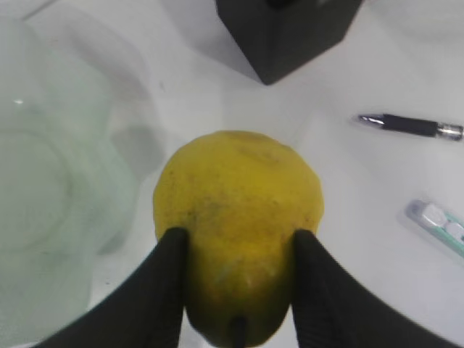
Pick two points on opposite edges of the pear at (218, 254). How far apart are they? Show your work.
Actual size: about 7.4 cm
Edge pixels: (193, 325), (263, 135)
Size in pixels = sqrt((263 - 193)^2 + (325 - 135)^2) = 202 px
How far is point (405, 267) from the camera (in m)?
0.251
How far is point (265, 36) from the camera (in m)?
0.212
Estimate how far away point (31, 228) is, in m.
0.264
